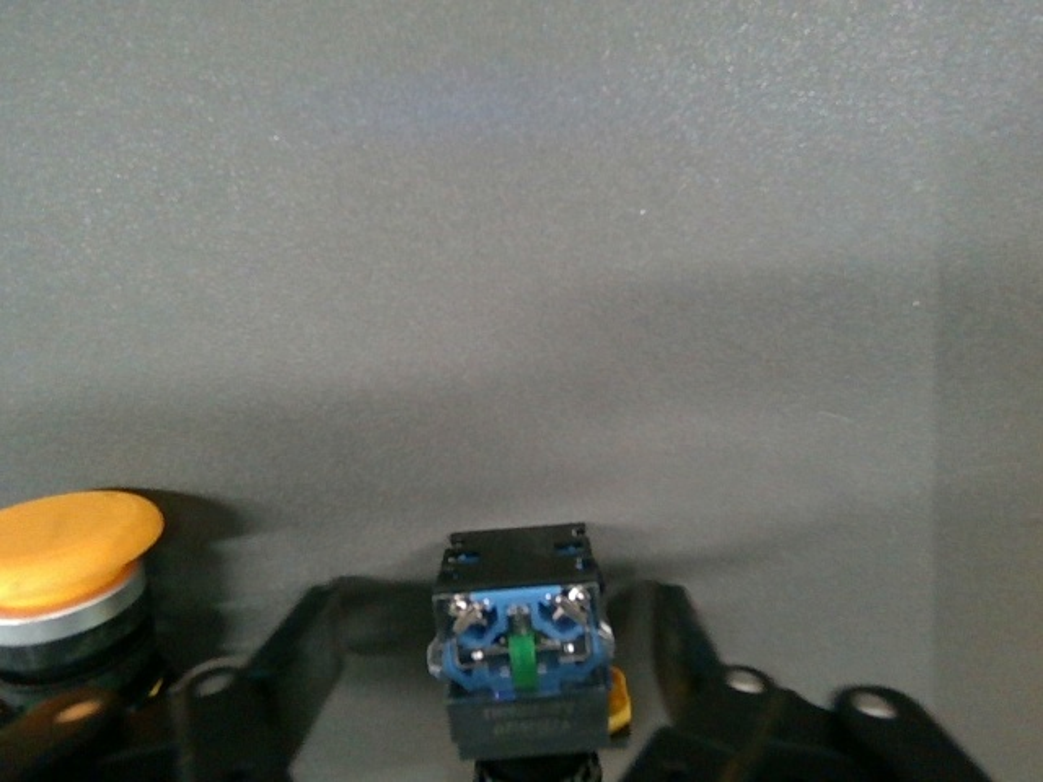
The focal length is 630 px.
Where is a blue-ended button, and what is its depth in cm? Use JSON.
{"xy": [523, 654], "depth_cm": 12.6}
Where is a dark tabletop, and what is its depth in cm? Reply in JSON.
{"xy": [523, 214], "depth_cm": 13.3}
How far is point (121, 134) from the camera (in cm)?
12.9
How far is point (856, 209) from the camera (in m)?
0.133
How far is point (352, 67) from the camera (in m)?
0.126
